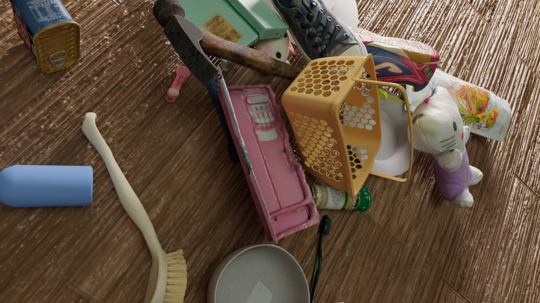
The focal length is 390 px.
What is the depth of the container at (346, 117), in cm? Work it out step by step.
Edges: (351, 56), (351, 197)
True size ≈ 20.3 cm
Apparent size = 197 - 56 = 141 px
Distance from the camera = focal length · true size / apparent size = 390 · 20.3 / 141 = 56.1 cm
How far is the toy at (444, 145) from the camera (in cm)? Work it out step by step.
Edges: (419, 104), (473, 204)
True size ≈ 20.9 cm
Apparent size = √((473 - 419)² + (204 - 104)²) = 114 px
Distance from the camera = focal length · true size / apparent size = 390 · 20.9 / 114 = 71.5 cm
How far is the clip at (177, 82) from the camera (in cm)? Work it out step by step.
Edges: (185, 66), (167, 102)
True size ≈ 5.9 cm
Apparent size = √((185 - 167)² + (102 - 66)²) = 40 px
Distance from the camera = focal length · true size / apparent size = 390 · 5.9 / 40 = 57.5 cm
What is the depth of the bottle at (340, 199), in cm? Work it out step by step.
Edges: (313, 196), (371, 198)
True size ≈ 9.4 cm
Apparent size = √((371 - 313)² + (198 - 196)²) = 58 px
Distance from the camera = focal length · true size / apparent size = 390 · 9.4 / 58 = 63.2 cm
